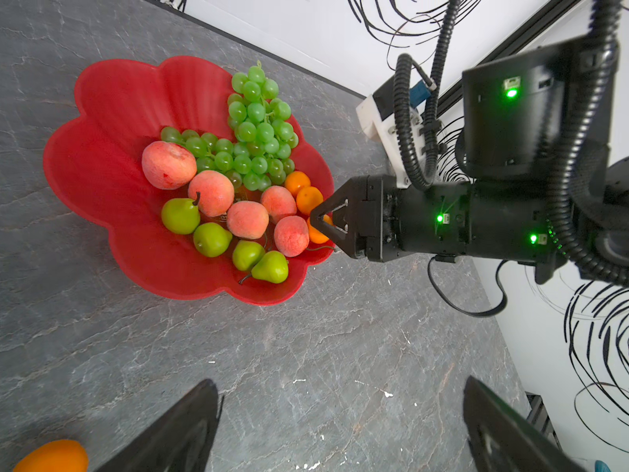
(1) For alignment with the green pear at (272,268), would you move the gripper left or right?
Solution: Left
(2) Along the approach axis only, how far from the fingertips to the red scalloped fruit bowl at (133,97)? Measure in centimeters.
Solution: 20.5 cm
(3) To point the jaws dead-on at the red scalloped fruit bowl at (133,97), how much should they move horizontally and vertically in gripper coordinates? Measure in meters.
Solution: Left: 0.189 m, up: 0.087 m
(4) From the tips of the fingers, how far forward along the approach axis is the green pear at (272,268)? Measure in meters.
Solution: 0.151 m
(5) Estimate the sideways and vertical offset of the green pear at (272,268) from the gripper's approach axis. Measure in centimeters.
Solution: Left: 6.6 cm, down: 4.9 cm
